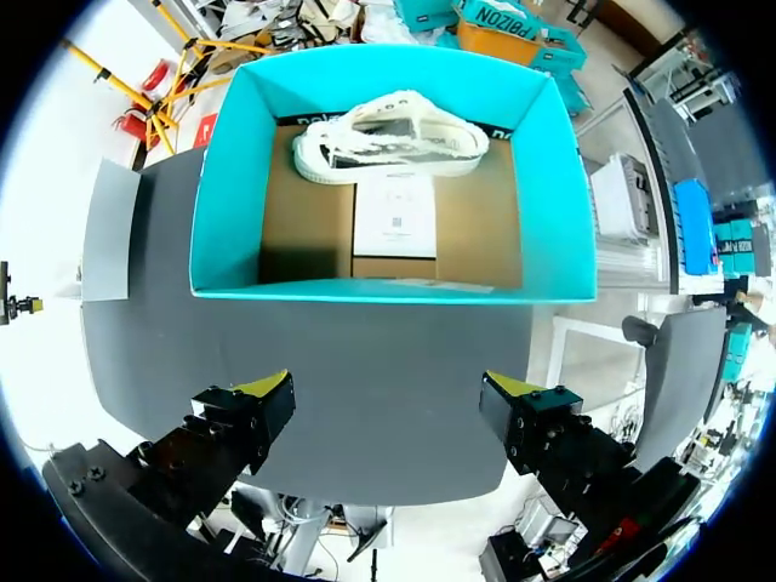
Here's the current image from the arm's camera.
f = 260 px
1. Test: the white card width greater than 21 cm? Return a boolean.
false
2. From where this photo was taken, how far away is the white card? Report lengths in cm. Number only.
34.8
